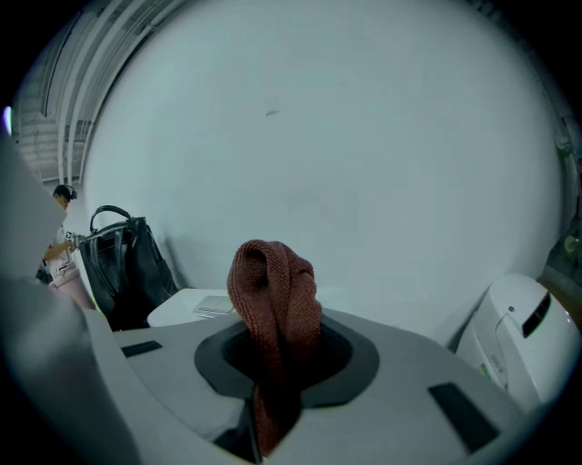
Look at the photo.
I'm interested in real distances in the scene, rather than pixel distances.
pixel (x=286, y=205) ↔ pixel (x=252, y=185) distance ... 8.6 cm
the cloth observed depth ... 7.3 cm
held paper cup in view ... no
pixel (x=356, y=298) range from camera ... 29.0 cm
